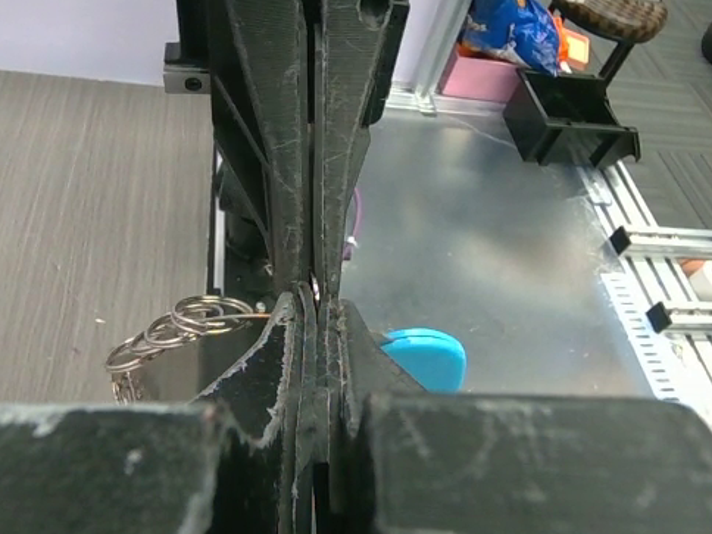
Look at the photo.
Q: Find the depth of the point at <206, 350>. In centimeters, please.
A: 16.2
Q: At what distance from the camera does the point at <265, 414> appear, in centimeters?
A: 7.3
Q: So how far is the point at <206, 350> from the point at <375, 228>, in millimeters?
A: 520
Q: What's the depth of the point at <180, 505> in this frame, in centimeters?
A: 3.2
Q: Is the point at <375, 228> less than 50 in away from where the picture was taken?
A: Yep
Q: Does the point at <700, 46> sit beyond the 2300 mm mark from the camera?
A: Yep
